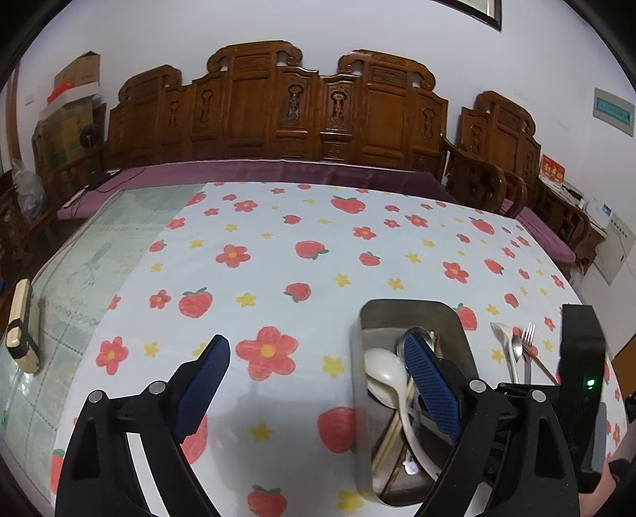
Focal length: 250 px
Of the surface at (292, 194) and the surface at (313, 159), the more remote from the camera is the surface at (313, 159).
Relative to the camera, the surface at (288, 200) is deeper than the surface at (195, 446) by 367 millimetres.
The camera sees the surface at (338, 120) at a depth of 1052 millimetres.
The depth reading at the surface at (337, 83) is 960 millimetres.
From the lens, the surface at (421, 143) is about 1079 millimetres away.
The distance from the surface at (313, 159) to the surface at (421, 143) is 581 millimetres.
